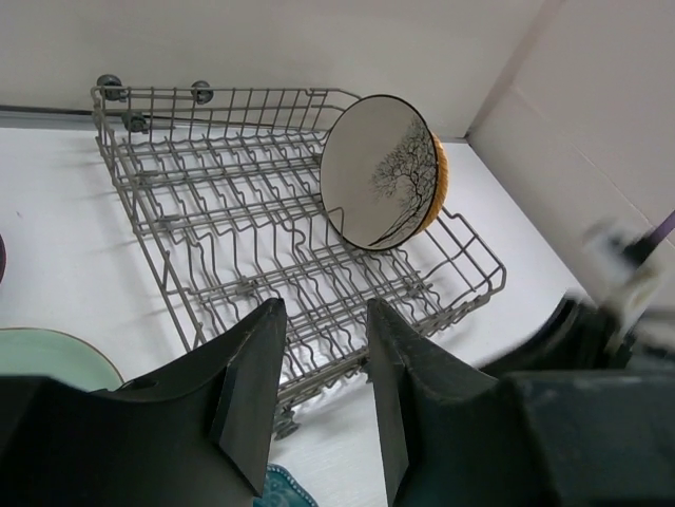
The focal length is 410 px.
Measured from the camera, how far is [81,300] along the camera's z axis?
1.420 feet

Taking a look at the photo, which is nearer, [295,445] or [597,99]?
[295,445]

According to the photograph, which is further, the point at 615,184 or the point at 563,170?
the point at 563,170

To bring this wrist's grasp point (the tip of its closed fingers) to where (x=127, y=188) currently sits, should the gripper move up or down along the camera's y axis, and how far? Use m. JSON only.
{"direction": "up", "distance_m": 0.109}

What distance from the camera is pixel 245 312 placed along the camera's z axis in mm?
495

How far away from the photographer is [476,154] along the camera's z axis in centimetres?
97.3

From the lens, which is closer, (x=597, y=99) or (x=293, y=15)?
(x=293, y=15)

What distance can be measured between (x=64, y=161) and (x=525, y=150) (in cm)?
86.7

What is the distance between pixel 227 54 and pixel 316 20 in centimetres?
14.9

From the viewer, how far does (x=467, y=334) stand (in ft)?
1.990

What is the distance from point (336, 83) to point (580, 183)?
0.519 metres

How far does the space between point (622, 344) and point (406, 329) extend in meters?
0.242

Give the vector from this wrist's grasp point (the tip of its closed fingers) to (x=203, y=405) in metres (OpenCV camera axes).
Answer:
(-0.016, 0.007, -0.085)

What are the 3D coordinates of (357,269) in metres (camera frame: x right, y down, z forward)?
(0.024, 0.015, 0.604)

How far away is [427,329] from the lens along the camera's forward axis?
0.561 m

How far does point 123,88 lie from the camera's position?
518mm

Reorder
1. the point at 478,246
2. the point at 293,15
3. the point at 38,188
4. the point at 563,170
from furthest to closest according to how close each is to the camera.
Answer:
the point at 563,170
the point at 478,246
the point at 293,15
the point at 38,188

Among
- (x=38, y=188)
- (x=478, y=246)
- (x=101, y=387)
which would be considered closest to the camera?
(x=101, y=387)

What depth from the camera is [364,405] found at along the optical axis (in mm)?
483

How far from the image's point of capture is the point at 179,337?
44.9 centimetres

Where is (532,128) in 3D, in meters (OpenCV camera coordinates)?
(0.417, -0.285, 0.891)

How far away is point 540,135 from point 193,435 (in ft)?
3.201

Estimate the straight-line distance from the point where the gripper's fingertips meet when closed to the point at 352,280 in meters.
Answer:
0.440

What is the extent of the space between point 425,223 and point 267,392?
19.39 inches

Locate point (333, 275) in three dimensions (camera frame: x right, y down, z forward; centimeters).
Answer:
(-0.9, 2.2, 57.9)

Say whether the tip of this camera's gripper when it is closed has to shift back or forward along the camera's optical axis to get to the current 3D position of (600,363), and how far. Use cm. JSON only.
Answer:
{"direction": "forward", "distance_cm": 12.3}

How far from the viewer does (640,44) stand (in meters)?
0.701
